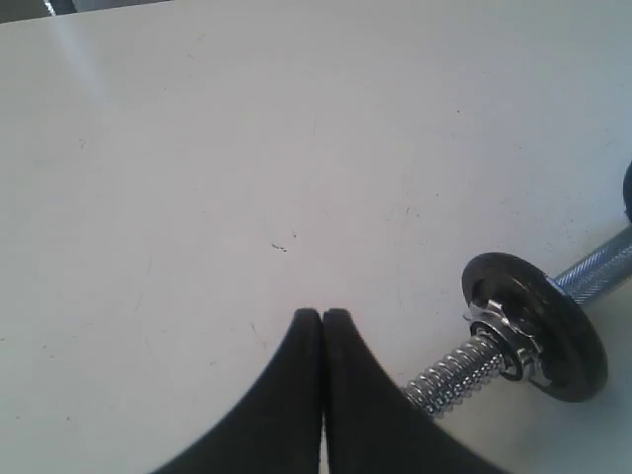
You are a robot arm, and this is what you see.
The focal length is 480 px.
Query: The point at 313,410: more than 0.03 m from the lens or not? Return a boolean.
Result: True
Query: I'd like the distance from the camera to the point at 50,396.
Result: 0.312 m.
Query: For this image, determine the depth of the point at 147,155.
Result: 0.470 m.
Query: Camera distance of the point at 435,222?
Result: 0.378 m.
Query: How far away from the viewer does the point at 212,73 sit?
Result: 0.561 m.
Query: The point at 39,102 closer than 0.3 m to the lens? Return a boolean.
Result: False
